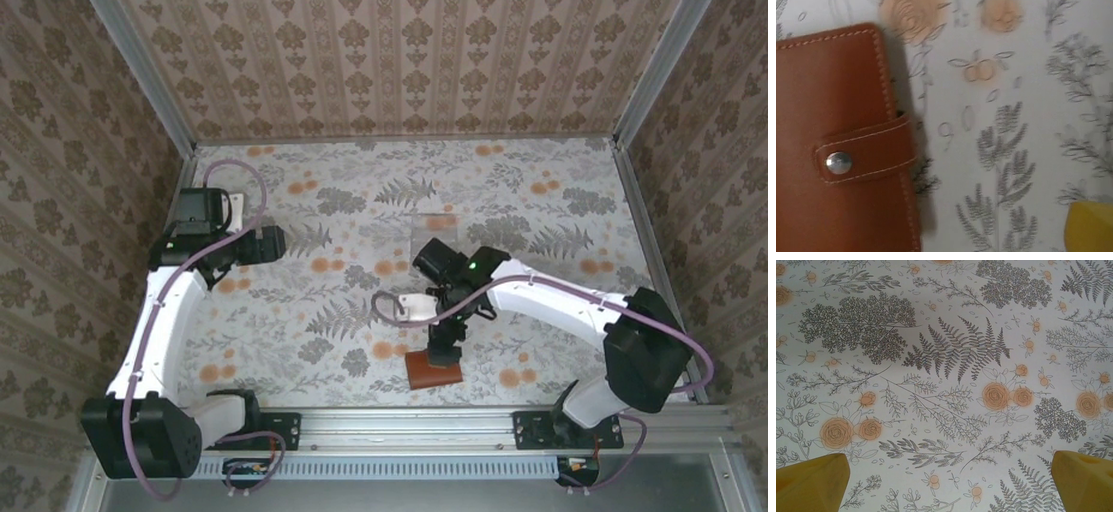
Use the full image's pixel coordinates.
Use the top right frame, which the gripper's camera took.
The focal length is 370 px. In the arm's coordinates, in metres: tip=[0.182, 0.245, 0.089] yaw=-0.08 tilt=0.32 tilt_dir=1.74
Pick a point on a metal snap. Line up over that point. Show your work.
Metal snap: at (839, 161)
Where the gripper would land: (906, 149)
Gap right in the picture: about -0.027 m
Gap up in the picture: about -0.003 m
Picture right, in the arm's axes = (cos(yaw), sin(yaw)) = (cos(-0.08), sin(-0.08)) = (0.997, -0.080)
Picture up, in the arm's axes = (-sin(yaw), cos(yaw)) = (0.080, 0.997)
Move = gap right * picture right + gap up * picture up = -0.027 * (0.997, -0.080) + (-0.003) * (0.080, 0.997) = (-0.027, -0.001) m
Target = tip + move = (0.182, 0.245) + (-0.027, -0.001) = (0.155, 0.244) m
Distance to move = sqrt((-0.027)^2 + (-0.001)^2) = 0.027 m
Lined up before the move (within 0.02 m)? 0.027 >= 0.02, so no
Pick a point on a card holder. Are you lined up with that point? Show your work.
Card holder: at (804, 109)
Where the gripper would land: (906, 149)
Gap right in the picture: about -0.042 m
Gap up in the picture: about 0.018 m
Picture right, in the arm's axes = (cos(yaw), sin(yaw)) = (cos(-0.08), sin(-0.08)) = (0.997, -0.080)
Picture up, in the arm's axes = (-sin(yaw), cos(yaw)) = (0.080, 0.997)
Move = gap right * picture right + gap up * picture up = -0.042 * (0.997, -0.080) + 0.018 * (0.080, 0.997) = (-0.040, 0.021) m
Target = tip + move = (0.182, 0.245) + (-0.040, 0.021) = (0.142, 0.266) m
Distance to move = sqrt((-0.040)^2 + 0.021^2) = 0.045 m
Lined up (within 0.02 m)? 0.045 >= 0.02, so no
